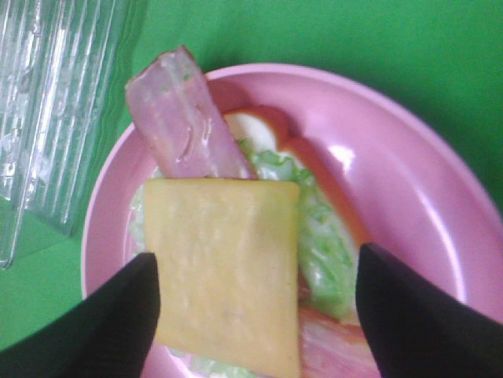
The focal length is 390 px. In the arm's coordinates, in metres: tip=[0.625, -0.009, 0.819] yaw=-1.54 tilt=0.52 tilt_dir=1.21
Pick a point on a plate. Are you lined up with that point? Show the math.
Plate: at (421, 204)
Where the gripper would land: (300, 235)
Offset right in the picture ≈ 0.042 m
Offset up in the picture ≈ 0.013 m
Picture right, in the arm's axes = (cos(yaw), sin(yaw)) = (cos(-1.54), sin(-1.54)) = (0.031, -1.000)
Picture up, in the arm's axes = (-sin(yaw), cos(yaw)) = (1.000, 0.031)
Move = offset right × picture right + offset up × picture up = 0.042 × (0.031, -1.000) + 0.013 × (1.000, 0.031) = (0.014, -0.042) m
Goal = tip + move = (0.625, -0.009) + (0.014, -0.042) = (0.639, -0.051) m
Length of the move = √(0.014² + (-0.042)²) = 0.044 m
Lined up (within 0.02 m)? 0.044 ≥ 0.02, so no
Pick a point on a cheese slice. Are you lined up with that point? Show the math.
Cheese slice: at (221, 235)
Where the gripper would land: (300, 235)
Offset right in the picture ≈ -0.036 m
Offset up in the picture ≈ -0.006 m
Picture right, in the arm's axes = (cos(yaw), sin(yaw)) = (cos(-1.54), sin(-1.54)) = (0.031, -1.000)
Picture up, in the arm's axes = (-sin(yaw), cos(yaw)) = (1.000, 0.031)
Move = offset right × picture right + offset up × picture up = -0.036 × (0.031, -1.000) + (-0.006) × (1.000, 0.031) = (-0.007, 0.036) m
Goal = tip + move = (0.625, -0.009) + (-0.007, 0.036) = (0.618, 0.027) m
Length of the move = √((-0.007)² + 0.036²) = 0.037 m
Lined up (within 0.02 m)? 0.037 ≥ 0.02, so no
